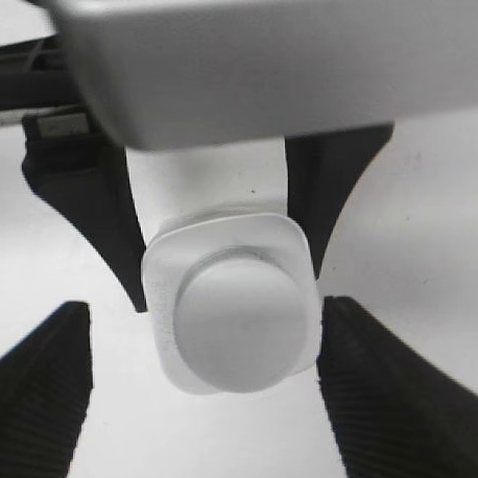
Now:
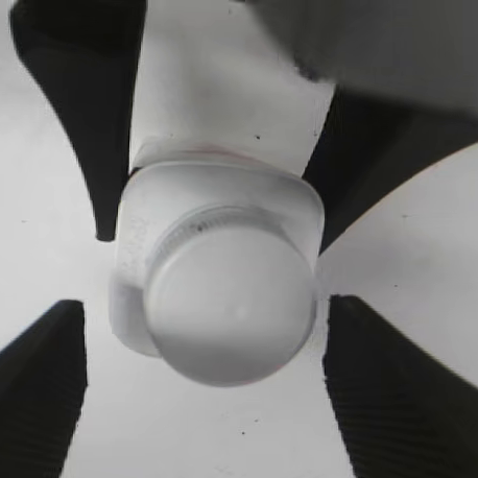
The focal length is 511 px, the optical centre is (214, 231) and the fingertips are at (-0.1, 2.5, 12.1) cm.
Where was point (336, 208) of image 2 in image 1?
[308, 226]
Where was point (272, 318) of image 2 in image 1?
[272, 324]
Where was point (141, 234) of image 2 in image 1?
[163, 294]
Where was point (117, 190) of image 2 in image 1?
[136, 268]
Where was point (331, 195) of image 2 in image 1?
[303, 218]
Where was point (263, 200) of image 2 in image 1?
[247, 239]
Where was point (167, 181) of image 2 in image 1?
[170, 247]
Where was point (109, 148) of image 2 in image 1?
[116, 238]
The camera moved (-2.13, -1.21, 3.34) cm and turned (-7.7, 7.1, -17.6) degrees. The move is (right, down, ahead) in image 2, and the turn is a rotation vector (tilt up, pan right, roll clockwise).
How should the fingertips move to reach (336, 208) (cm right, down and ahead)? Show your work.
Same point in image 1: (308, 226)
Lens distortion: small
With the camera's turn undone = (308, 226) rotated by (7.7, -7.1, 17.6) degrees = (253, 177)
Shift in x = 253 - 336 = -83 px
Pixels from centre = 253 - 214 = 39 px
Depth = (focal length × move right - pixels from centre × move ahead) / shift = (511 × (-2.13) - 39 × 3.34) / (-83) = (-1088.43 - 130.26) / (-83) = -1218.69 / (-83) = 14.7 cm
Right of the camera = (x - centre x) × depth / focal length = (336 - 214) × 14.7 / 511 = 3.5 cm
Down from the camera = (y - centre y) × depth / focal length = (208 - 231) × 14.7 / 511 = -0.7 cm
From the fingertips = (right, down, depth) - fingertips = (3.5, -0.7, 14.7) - (-0.1, 2.5, 12.1) = (3.6, -3.2, 2.6) cm
Is that point where the fingertips would close? no
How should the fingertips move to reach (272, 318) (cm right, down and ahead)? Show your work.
Same point in image 1: (272, 324)
Lens distortion: small
With the camera's turn undone = (272, 324) rotated by (7.7, -7.1, 17.6) degrees = (189, 258)
Shift in x = 189 - 272 = -83 px
Pixels from centre = 189 - 214 = -25 px
Depth = (focal length × move right - pixels from centre × move ahead) / shift = (511 × (-2.13) - (-25) × 3.34) / (-83) = (-1088.43 - (-83.5)) / (-83) = -1004.93 / (-83) = 12.1 cm
Right of the camera = (x - centre x) × depth / focal length = (272 - 214) × 12.1 / 511 = 1.4 cm
Down from the camera = (y - centre y) × depth / focal length = (318 - 231) × 12.1 / 511 = 2.1 cm
From the fingertips = (right, down, depth) - fingertips = (1.4, 2.1, 12.1) - (-0.1, 2.5, 12.1) = (1.5, -0.4, 0.0) cm
Is that point where the fingertips would close? yes
